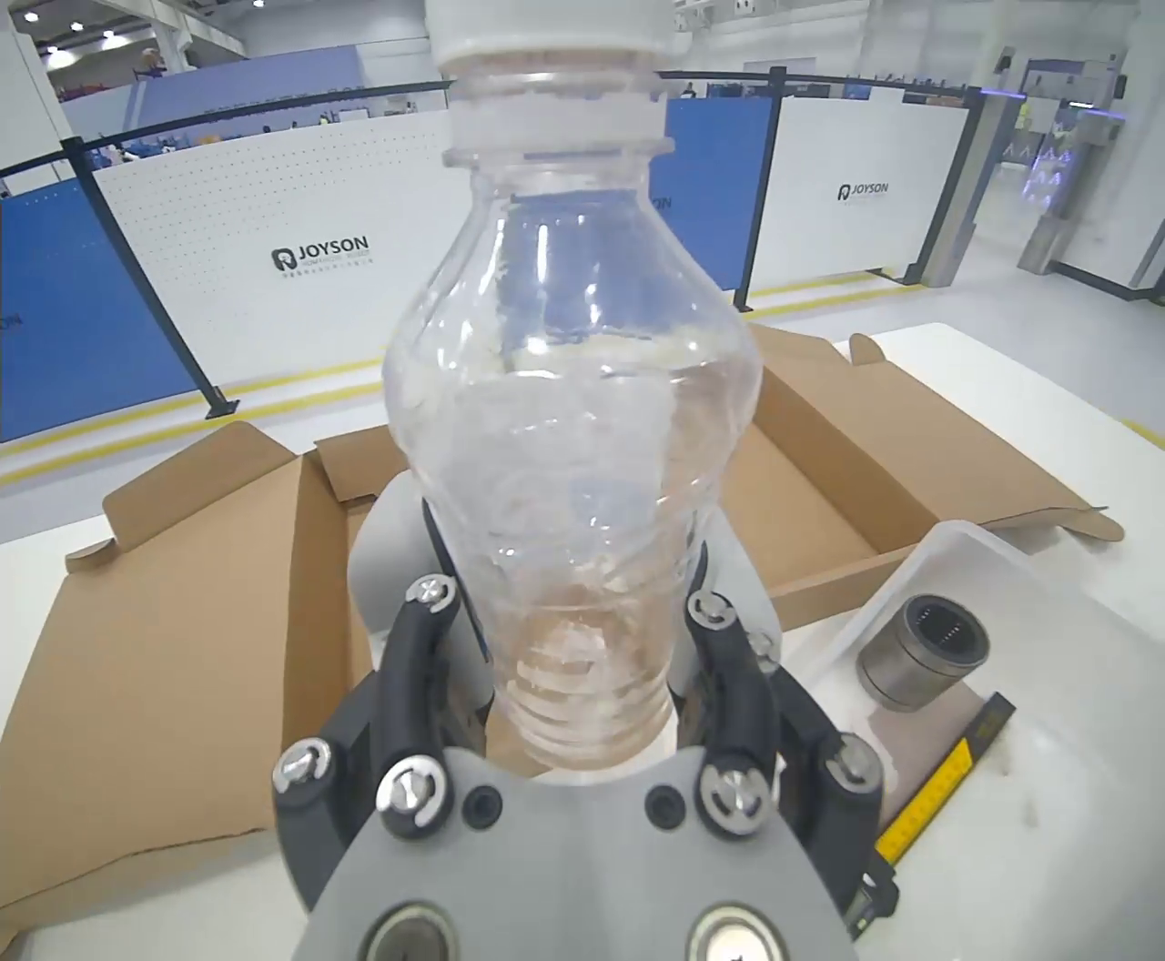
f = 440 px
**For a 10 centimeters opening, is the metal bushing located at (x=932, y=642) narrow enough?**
yes

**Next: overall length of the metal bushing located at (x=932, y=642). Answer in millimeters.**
around 82 millimeters

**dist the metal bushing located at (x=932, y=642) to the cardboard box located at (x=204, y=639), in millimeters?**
around 477 millimeters

